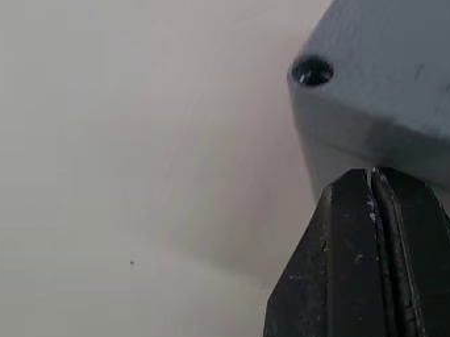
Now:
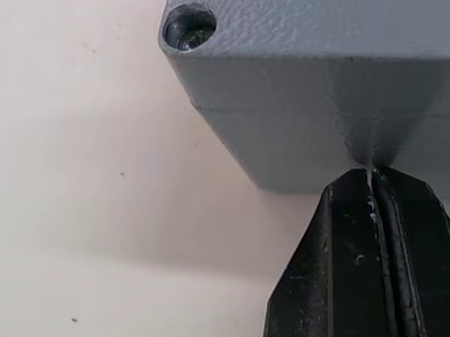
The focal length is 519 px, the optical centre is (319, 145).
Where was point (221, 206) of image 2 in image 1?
[272, 195]
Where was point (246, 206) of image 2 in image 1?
[293, 198]
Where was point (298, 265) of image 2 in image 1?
on the gripper
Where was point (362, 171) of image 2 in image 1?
on the gripper
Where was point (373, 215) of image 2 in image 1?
on the gripper
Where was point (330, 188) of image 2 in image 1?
on the gripper
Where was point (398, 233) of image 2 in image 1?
on the gripper
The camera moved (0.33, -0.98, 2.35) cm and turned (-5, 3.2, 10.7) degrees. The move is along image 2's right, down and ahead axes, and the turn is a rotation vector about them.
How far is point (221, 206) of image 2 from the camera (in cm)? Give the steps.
Match in image 1: (272, 195)
Lens distortion: small
Corrected for the turn = (272, 195) rotated by (5, -3.2, -10.7) degrees = (249, 161)
Shift in y = 161 − 206 = -45 px
Pixels from centre = 161 − 145 = 16 px
Depth = (focal length × move down − pixels from centre × move ahead) ÷ shift = (519 × (-0.98) − 16 × 2.35) ÷ (-45) = (-508.62 − 37.6) ÷ (-45) = -546.22 ÷ (-45) = 12.1 cm
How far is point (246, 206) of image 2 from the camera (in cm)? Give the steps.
Match in image 1: (293, 198)
Lens distortion: small
Corrected for the turn = (293, 198) rotated by (5, -3.2, -10.7) degrees = (270, 159)
Shift in y = 159 − 206 = -47 px
Pixels from centre = 159 − 145 = 14 px
Depth = (focal length × move down − pixels from centre × move ahead) ÷ shift = (519 × (-0.98) − 14 × 2.35) ÷ (-47) = (-508.62 − 32.9) ÷ (-47) = -541.52 ÷ (-47) = 11.5 cm
